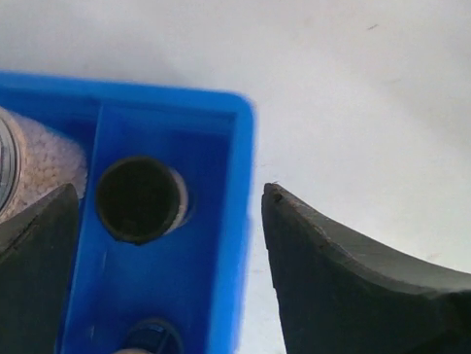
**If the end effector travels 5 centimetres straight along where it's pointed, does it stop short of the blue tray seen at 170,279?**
No.

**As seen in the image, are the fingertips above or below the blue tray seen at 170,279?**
Above.

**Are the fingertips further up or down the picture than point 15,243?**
Up.

